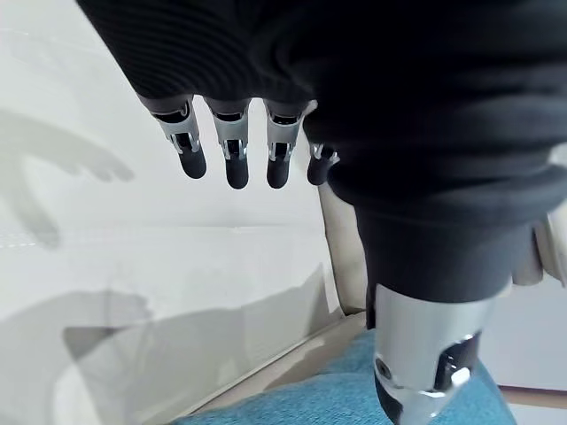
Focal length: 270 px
Taking depth into account, what's the distance between point (498, 266) and point (402, 391)?
=> Close to 5 cm.
Tell me the distance between the camera and point (498, 266).
=> About 5 cm from the camera.
Quick check: how far is point (139, 79) from point (314, 105)?
=> It's about 7 cm.
How far off is point (249, 95) from whoever took this picture?
=> The depth is 8 cm.
What's the length of the vector from point (249, 95) to point (219, 18)?
=> Close to 3 cm.
Estimate depth: point (139, 79).
=> It's about 8 cm away.
How far is point (402, 391) from me, looking through this camera?
=> I'd estimate 8 cm.
